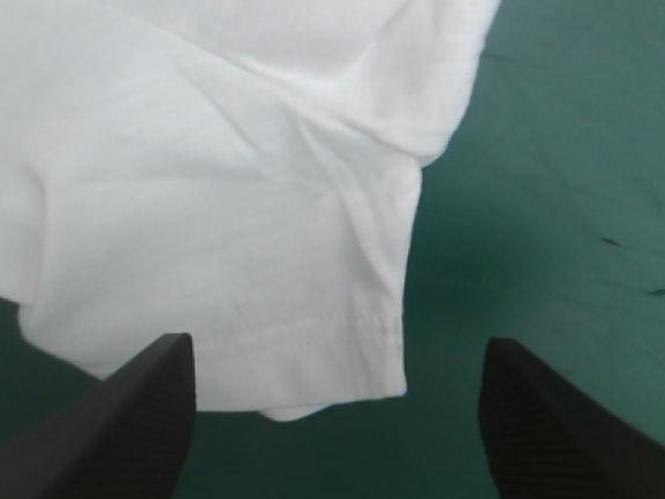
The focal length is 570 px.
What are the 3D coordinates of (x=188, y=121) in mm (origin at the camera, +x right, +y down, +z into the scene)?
(-38, -34, 148)

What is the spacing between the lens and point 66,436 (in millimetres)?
80

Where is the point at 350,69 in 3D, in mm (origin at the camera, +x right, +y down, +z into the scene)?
(5, -46, 144)

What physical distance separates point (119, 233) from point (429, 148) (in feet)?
0.288

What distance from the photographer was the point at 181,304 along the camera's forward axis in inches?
6.39

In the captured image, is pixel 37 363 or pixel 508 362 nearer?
pixel 508 362

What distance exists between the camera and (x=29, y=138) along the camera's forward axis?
155 mm

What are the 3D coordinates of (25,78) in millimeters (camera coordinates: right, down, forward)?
(-82, -46, 151)

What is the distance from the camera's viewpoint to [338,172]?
0.149m

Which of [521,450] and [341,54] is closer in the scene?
[521,450]

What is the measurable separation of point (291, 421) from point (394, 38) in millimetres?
110

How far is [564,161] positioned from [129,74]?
0.115 meters

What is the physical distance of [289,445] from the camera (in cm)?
17.0

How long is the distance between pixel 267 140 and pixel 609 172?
8.6 cm

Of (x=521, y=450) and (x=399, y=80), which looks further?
(x=399, y=80)

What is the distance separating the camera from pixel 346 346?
161 millimetres

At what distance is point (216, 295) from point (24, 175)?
62 millimetres

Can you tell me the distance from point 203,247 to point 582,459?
0.110 m

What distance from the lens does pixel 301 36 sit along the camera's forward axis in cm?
14.1

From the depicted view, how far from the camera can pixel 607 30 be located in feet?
0.436

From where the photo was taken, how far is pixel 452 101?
0.140 meters
